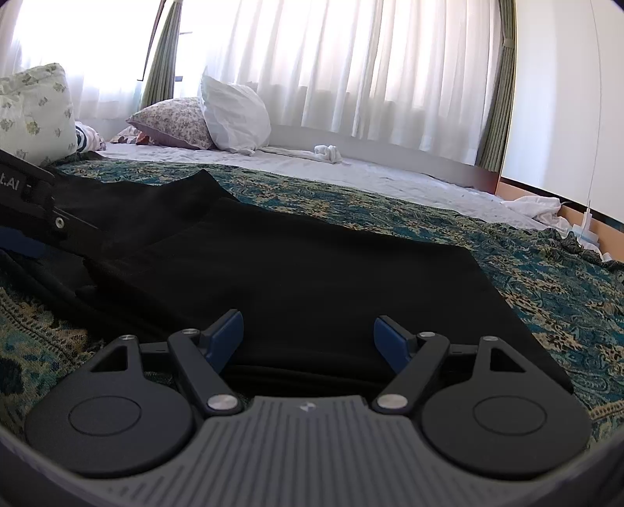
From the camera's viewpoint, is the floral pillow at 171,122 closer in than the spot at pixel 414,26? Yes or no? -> Yes.
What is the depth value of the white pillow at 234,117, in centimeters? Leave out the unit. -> 106.4
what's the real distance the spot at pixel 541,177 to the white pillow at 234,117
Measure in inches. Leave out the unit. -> 56.6
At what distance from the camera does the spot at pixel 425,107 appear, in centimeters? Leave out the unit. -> 153.1
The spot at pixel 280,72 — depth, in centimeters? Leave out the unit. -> 153.3
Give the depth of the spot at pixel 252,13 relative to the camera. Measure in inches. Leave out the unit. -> 54.0
